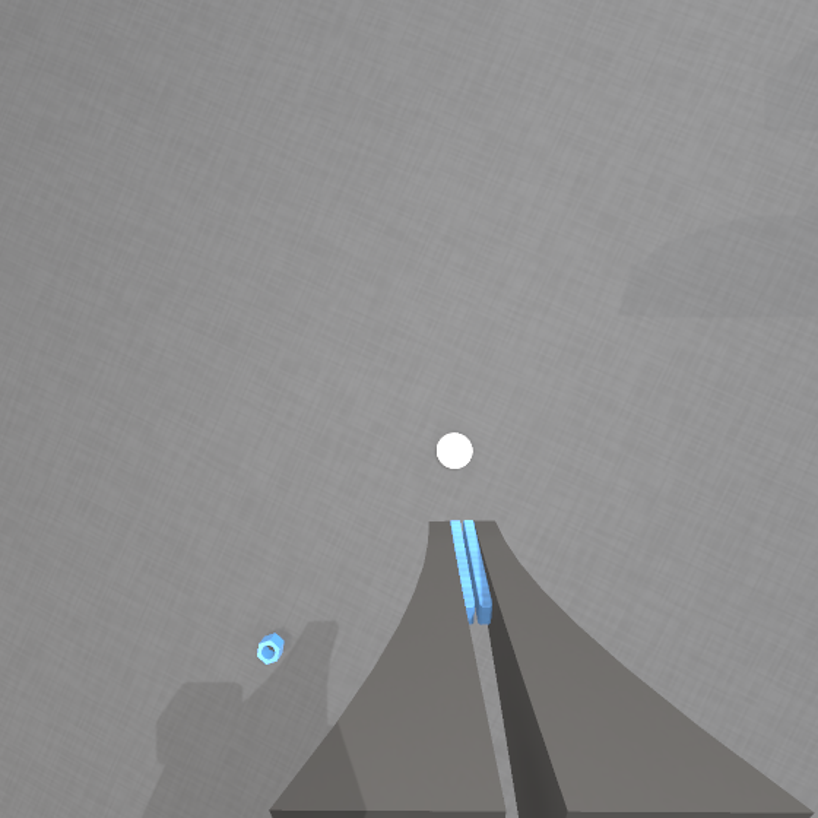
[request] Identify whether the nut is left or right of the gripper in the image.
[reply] Easy: left.
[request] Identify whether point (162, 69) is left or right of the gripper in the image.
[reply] Easy: left.
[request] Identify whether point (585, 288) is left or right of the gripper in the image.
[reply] Easy: right.
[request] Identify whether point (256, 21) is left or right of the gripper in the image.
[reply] Easy: left.
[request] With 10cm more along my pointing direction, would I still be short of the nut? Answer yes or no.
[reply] no
